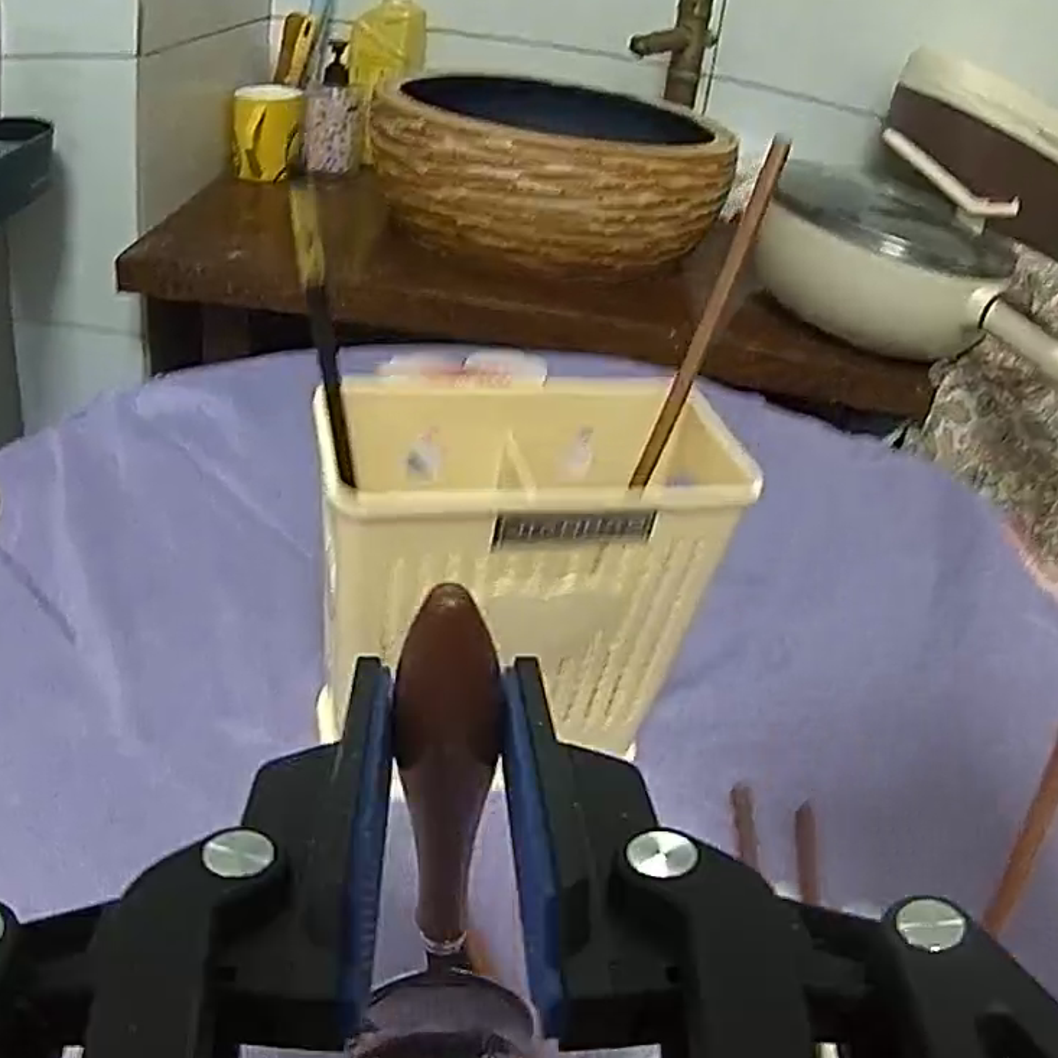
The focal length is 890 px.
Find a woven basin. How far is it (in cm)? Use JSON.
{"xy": [503, 169], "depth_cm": 74.3}
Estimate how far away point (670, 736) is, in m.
0.383
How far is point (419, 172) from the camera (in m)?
0.795
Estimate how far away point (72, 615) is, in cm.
39.8
